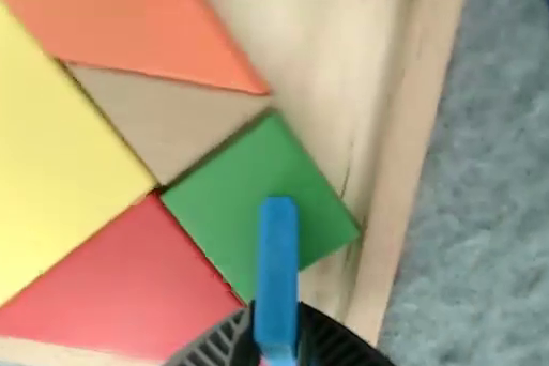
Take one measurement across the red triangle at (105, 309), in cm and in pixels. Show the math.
Physical size ≈ 3.4 cm
Edge pixels: (66, 257), (142, 358)
Size in the image = √((142 − 66)² + (358 − 257)²) = 126 px
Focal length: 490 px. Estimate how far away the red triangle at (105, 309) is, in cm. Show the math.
Depth = focal length × physical size / size in the image = 490 × 3.4 / 126 = 13.2 cm
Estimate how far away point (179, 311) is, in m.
0.13
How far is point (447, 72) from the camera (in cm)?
10.8
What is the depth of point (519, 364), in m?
0.14
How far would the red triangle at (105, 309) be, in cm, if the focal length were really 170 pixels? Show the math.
Depth = focal length × physical size / size in the image = 170 × 3.4 / 126 = 4.6 cm
